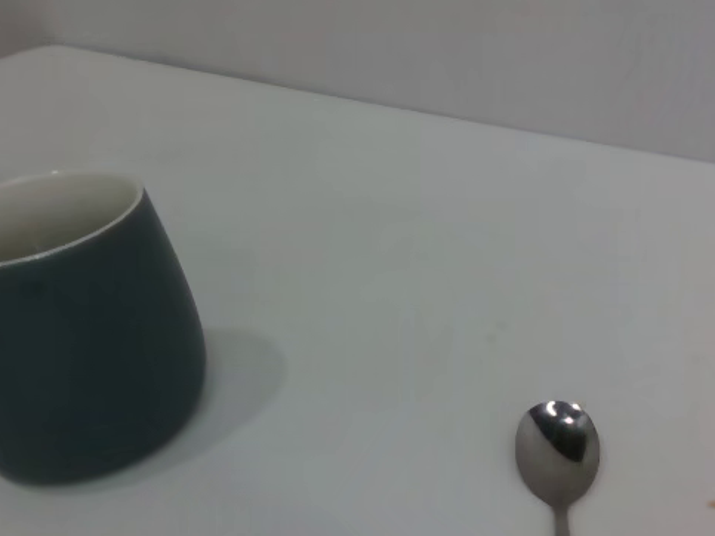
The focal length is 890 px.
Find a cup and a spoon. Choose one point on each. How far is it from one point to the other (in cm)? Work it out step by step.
Cup: at (51, 293), depth ≈ 27.8 cm
Spoon: at (557, 437), depth ≈ 27.4 cm
Difference across the image ≈ 16.1 cm
Depth difference = 27.8 - 27.4 = 0.4 cm
Total distance = √(difference across the image² + depth difference²) = √(16.1² + 0.4²) = 16.1 cm
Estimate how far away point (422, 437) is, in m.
0.308
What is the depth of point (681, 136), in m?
0.457
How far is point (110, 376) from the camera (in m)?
0.297
